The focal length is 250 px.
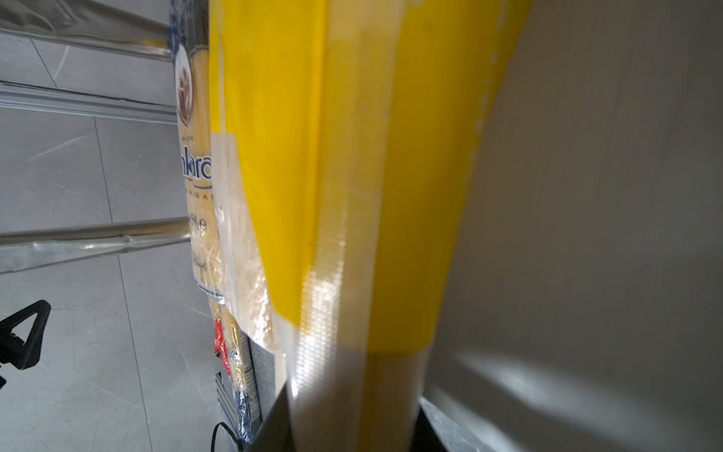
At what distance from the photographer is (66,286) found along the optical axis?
581mm

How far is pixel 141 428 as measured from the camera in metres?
0.677

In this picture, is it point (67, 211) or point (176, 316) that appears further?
point (176, 316)

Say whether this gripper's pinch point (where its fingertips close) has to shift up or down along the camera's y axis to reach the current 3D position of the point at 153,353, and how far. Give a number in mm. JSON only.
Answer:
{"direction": "down", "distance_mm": 275}

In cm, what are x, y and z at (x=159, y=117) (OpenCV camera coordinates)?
(-49.7, -27.2, 67.5)

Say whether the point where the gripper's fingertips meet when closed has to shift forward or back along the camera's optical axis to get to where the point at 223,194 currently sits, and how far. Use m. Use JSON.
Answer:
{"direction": "forward", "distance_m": 0.059}

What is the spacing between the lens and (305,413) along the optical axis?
0.194ft

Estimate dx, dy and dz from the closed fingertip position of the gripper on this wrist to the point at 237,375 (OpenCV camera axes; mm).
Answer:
(-193, 200, 359)

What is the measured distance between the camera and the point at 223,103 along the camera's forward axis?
140mm

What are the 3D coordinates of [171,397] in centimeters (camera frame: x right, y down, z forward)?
(-49.5, 45.5, 71.8)

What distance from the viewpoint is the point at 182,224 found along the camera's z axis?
0.258 m

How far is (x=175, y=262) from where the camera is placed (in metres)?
0.719

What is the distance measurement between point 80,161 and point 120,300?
32.8 centimetres

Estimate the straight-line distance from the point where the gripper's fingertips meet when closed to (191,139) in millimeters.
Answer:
201

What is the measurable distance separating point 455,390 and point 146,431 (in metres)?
0.949

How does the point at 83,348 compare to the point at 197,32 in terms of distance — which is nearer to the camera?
the point at 197,32

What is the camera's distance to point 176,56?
0.200 m

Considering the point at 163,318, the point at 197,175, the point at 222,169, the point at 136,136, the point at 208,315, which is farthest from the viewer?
the point at 208,315

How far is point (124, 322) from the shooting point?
650mm

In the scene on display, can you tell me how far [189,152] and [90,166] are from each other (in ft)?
2.049

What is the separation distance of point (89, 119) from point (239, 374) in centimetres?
65.8

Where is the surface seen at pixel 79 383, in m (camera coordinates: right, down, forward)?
(-0.632, 0.349, 0.599)

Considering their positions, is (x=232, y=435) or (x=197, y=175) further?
(x=232, y=435)

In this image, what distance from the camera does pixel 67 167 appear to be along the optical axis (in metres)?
0.579

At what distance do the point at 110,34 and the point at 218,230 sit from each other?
183 mm

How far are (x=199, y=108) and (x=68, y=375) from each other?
78.1cm

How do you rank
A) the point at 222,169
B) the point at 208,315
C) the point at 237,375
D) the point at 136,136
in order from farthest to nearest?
the point at 208,315
the point at 136,136
the point at 237,375
the point at 222,169
